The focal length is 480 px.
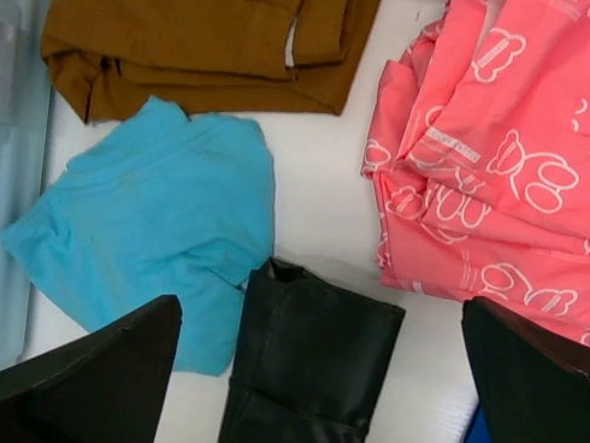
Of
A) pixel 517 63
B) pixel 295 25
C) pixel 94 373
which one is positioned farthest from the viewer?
pixel 295 25

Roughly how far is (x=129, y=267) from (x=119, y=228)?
0.035m

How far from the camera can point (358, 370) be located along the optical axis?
364mm

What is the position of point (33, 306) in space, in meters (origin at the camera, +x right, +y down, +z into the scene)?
(-0.268, 0.087, 0.500)

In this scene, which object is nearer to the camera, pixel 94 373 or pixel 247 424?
pixel 94 373

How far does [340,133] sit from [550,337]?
309 millimetres

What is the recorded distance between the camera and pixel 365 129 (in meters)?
0.385

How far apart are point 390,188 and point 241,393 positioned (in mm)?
212

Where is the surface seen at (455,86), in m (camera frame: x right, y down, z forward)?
(0.096, -0.081, 0.278)

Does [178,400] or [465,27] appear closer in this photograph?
[465,27]

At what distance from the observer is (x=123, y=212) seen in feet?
1.345

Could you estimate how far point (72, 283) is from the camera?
447 millimetres

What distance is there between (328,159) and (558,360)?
1.051 feet

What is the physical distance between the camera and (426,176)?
309 mm

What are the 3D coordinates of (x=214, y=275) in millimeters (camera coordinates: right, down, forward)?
(-68, 46, 410)

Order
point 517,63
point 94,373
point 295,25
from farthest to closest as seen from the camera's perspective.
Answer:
point 295,25 → point 517,63 → point 94,373

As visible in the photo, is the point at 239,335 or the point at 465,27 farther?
the point at 239,335

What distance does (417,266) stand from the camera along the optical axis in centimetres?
33.5

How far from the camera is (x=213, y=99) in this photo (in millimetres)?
421

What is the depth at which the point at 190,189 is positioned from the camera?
0.399 meters

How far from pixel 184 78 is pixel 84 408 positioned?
37.5cm

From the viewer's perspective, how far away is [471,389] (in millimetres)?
359

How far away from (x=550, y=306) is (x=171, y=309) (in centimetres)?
27.1
